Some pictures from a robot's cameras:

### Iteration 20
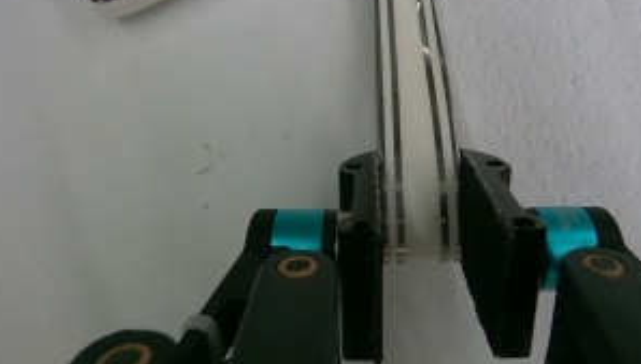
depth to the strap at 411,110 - 3.7 in

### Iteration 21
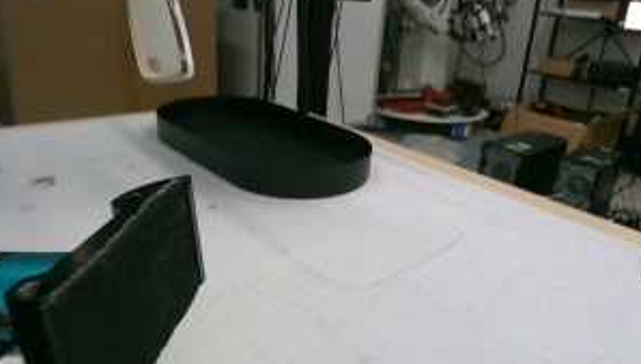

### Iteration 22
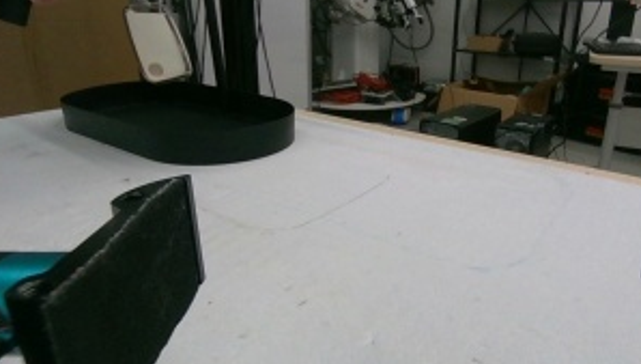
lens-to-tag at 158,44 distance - 16.4 in
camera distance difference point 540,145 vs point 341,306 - 57.8 in
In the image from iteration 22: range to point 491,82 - 104.6 in
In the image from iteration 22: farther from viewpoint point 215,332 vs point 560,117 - Point 560,117
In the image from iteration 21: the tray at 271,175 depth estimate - 16.6 in
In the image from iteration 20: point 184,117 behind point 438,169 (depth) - 1.4 in
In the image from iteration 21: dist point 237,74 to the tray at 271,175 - 82.6 in
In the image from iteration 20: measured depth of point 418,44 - 3.9 in
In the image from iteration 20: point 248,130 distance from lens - 4.8 in
